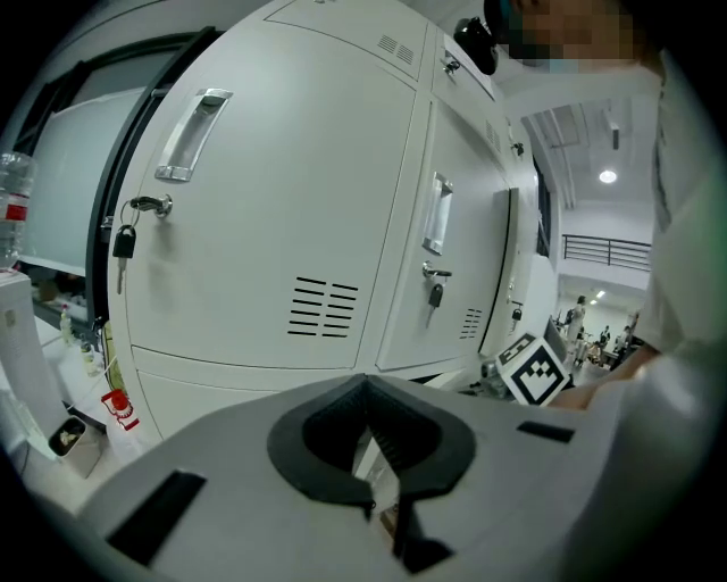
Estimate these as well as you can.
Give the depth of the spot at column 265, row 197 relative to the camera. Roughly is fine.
About 13 cm from the camera.
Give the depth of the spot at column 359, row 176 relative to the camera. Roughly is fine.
About 16 cm from the camera.
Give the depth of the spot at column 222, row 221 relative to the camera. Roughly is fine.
About 12 cm from the camera.
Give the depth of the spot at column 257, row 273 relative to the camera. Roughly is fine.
About 14 cm from the camera.
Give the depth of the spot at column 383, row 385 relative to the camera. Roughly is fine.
About 9 cm from the camera.
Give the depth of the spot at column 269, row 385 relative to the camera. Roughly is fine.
About 16 cm from the camera.
